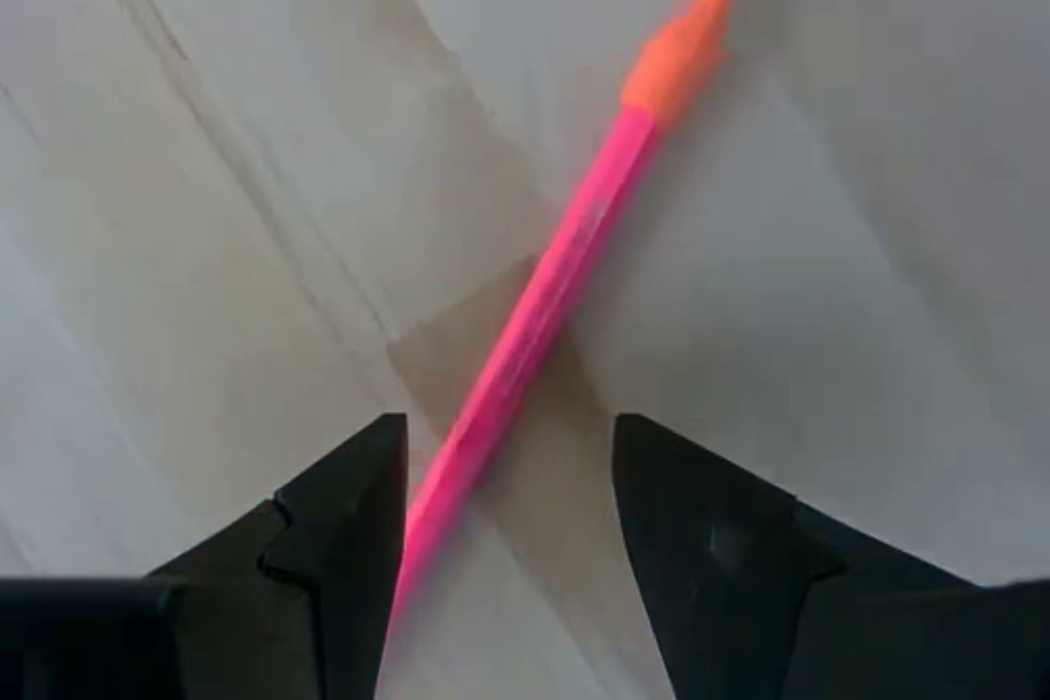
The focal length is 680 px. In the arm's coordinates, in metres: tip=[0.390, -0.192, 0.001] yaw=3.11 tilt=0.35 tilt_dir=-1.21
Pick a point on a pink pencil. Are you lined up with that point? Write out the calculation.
Pink pencil: at (563, 294)
Going straight down, the gripper lands at: (526, 436)
Offset right in the picture ≈ 0.006 m
Offset up in the picture ≈ 0.025 m
Picture right, in the arm's axes = (cos(yaw), sin(yaw)) = (cos(3.11), sin(3.11)) = (-1.000, 0.032)
Picture up, in the arm's axes = (-sin(yaw), cos(yaw)) = (-0.032, -1.000)
Move = offset right · picture right + offset up · picture up = 0.006 · (-1.000, 0.032) + 0.025 · (-0.032, -1.000) = (-0.007, -0.025) m
New position = tip + move = (0.390, -0.192) + (-0.007, -0.025) = (0.383, -0.217) m
Distance to move = √((-0.007)² + (-0.025)²) = 0.026 m
Lined up (within 0.02 m)? 0.026 ≥ 0.02, so no
